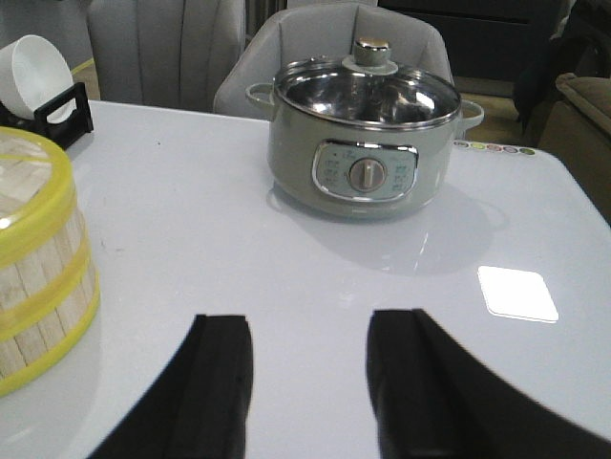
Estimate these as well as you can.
<question>Locate the black rack at (64, 133) first; is the electric pot at (366, 126) on its left or right side in the image?</question>
<answer>Right.</answer>
<question>With the gripper fingers opening to 130 mm, is the electric pot at (366, 126) too wide to fit between them? (yes/no)</question>
<answer>Yes.</answer>
